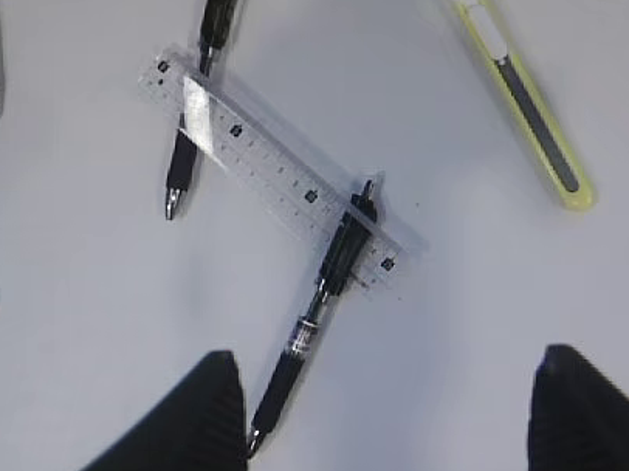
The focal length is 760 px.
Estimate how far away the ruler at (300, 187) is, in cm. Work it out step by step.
True span ≈ 16.0 cm
Endpoints: (157, 60), (397, 274)
Span in pixels = √((397 − 157)² + (274 − 60)²) = 322 px
Depth = focal length × true span / span in pixels = 760 × 16.0 / 322 = 37.8 cm
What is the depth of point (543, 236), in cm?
36.1
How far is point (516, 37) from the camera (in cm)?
36.6
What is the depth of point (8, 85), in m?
0.40
